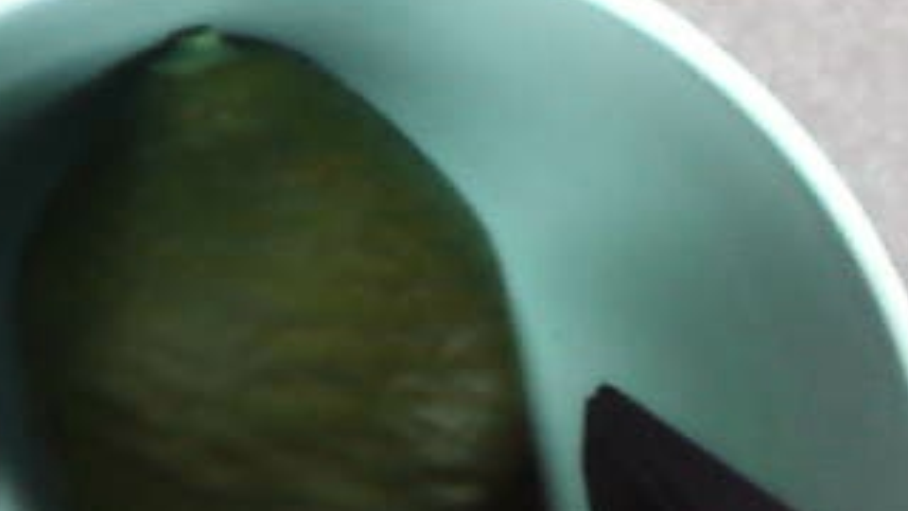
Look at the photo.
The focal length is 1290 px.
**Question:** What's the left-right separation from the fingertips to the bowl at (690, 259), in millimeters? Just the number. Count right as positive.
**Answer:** +41

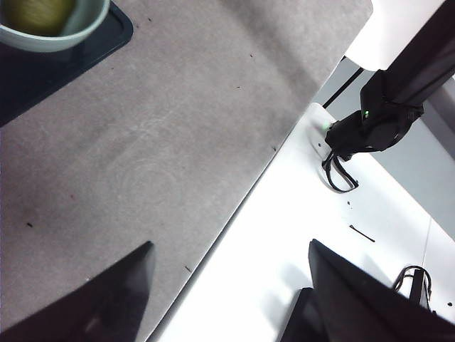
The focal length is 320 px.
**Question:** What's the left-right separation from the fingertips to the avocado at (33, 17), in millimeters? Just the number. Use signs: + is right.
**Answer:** -189

